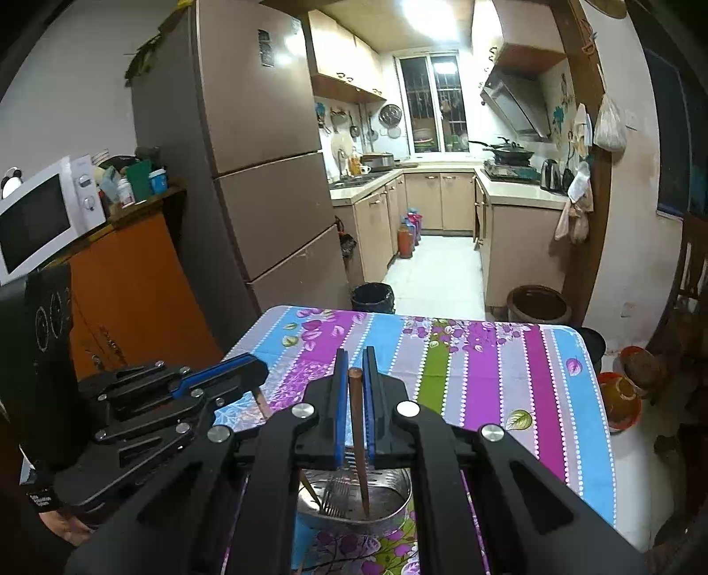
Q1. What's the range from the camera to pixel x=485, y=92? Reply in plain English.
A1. The estimated depth of pixel x=485, y=92 from the camera is 188.3 cm.

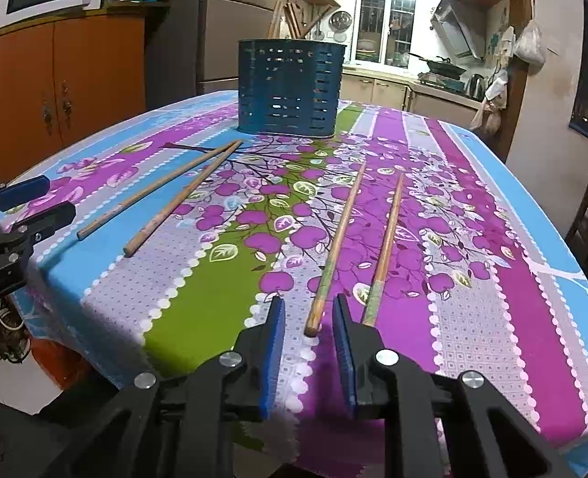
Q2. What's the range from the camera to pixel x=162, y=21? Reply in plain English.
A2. The estimated depth of pixel x=162, y=21 from the camera is 81.5 cm.

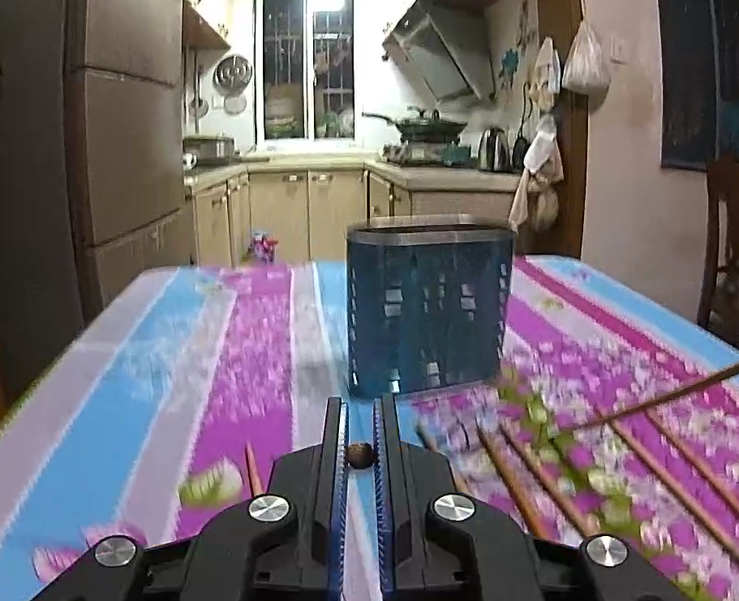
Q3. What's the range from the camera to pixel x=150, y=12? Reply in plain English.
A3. The estimated depth of pixel x=150, y=12 from the camera is 99.1 cm.

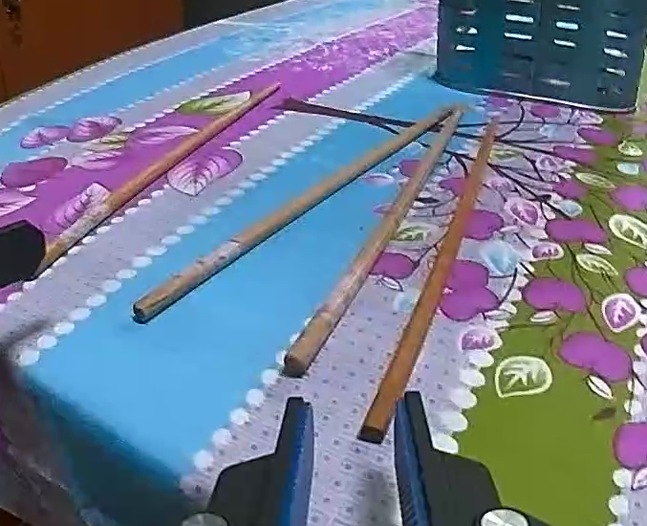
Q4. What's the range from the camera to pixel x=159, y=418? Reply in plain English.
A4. The estimated depth of pixel x=159, y=418 from the camera is 15.9 cm.

